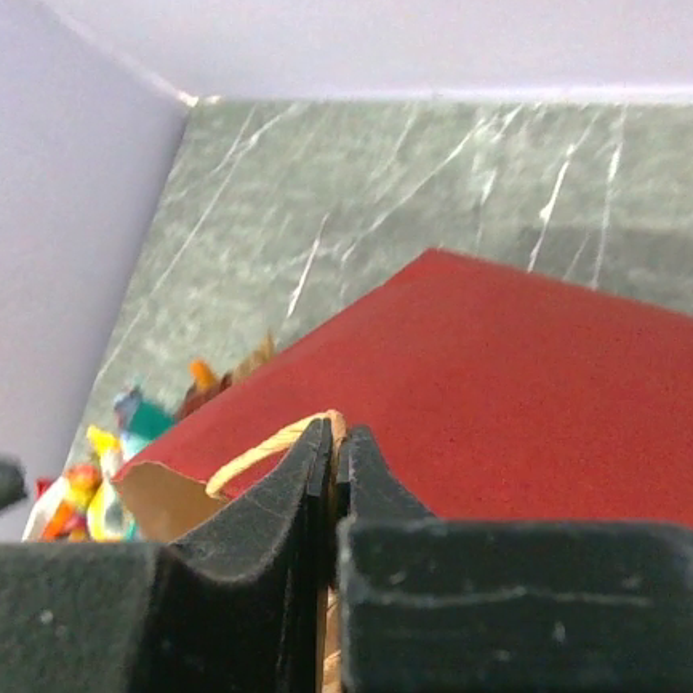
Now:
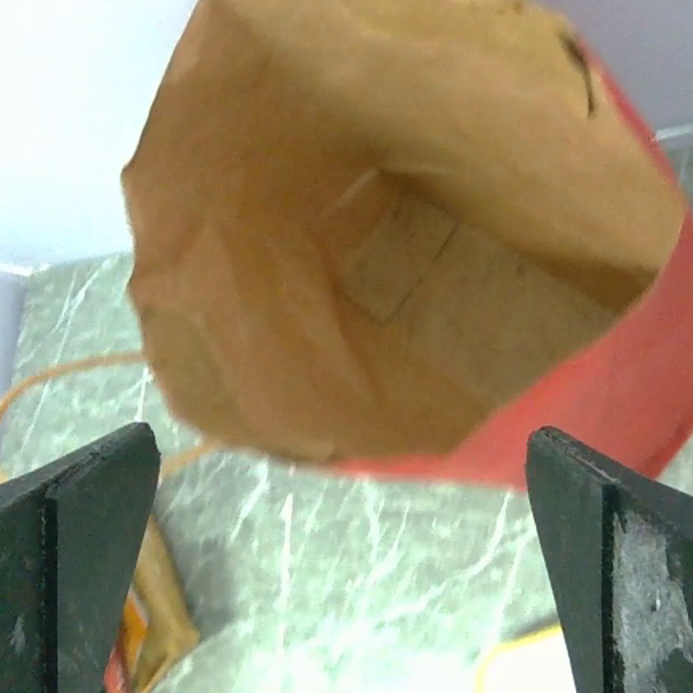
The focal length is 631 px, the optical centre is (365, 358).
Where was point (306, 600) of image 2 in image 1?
hidden
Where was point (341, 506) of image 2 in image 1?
hidden
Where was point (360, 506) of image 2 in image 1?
hidden
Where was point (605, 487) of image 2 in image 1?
on the gripper
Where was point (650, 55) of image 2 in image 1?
out of view
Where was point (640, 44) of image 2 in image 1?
out of view
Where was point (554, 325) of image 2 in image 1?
out of view
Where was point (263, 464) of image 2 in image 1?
hidden
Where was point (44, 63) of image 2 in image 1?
out of view
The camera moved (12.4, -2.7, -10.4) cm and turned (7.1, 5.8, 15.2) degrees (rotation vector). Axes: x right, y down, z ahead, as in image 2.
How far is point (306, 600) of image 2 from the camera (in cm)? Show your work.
In image 1: hidden, so can't triangulate
Depth ~ 55.2 cm
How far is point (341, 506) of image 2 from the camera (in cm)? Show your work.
In image 1: hidden, so can't triangulate
Depth ~ 55.0 cm
